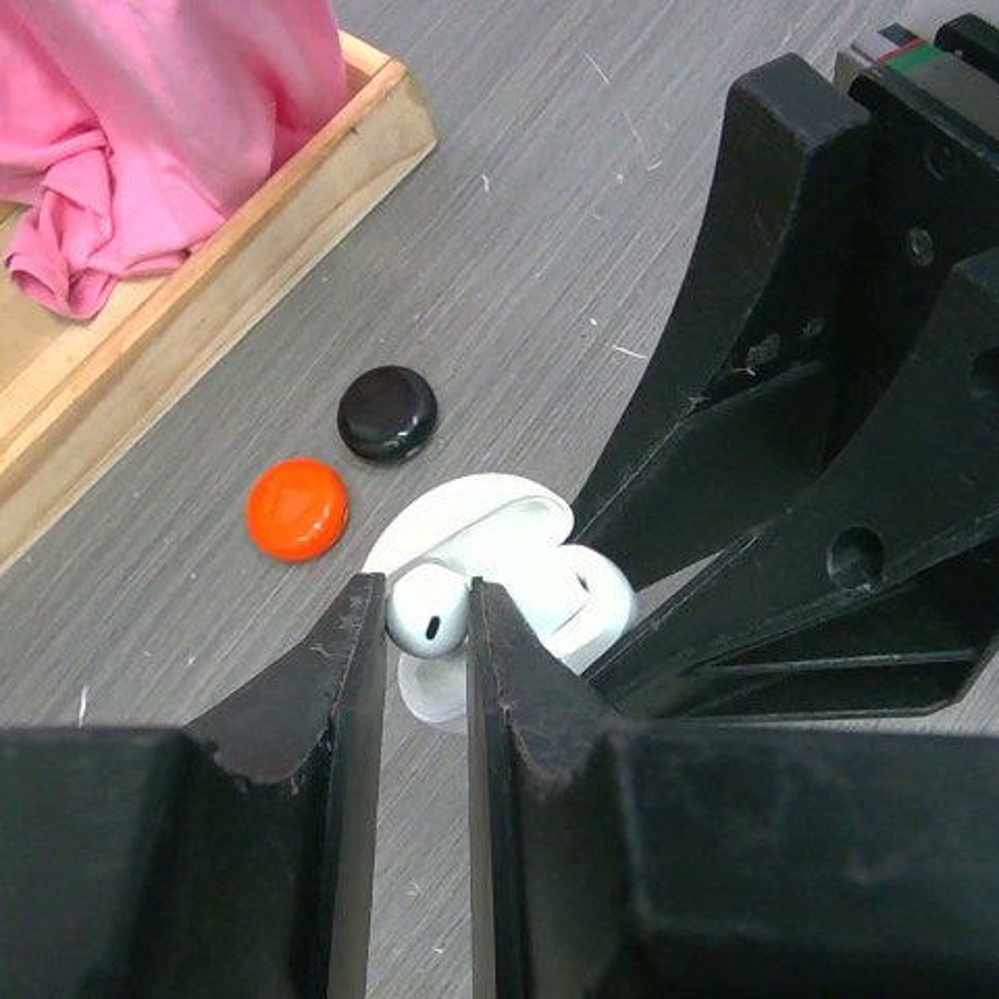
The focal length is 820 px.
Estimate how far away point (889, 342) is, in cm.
13.2
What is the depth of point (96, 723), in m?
0.385
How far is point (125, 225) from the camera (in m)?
0.469
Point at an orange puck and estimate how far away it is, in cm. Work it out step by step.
Position in the image: (298, 498)
Edges: (274, 557), (321, 462)
Apparent span = √((321 − 274)² + (557 − 462)²) = 106 px
Real span ≈ 4.9 cm
Distance from the camera = focal length × real span ÷ apparent span = 820 × 4.9 ÷ 106 = 37.9 cm
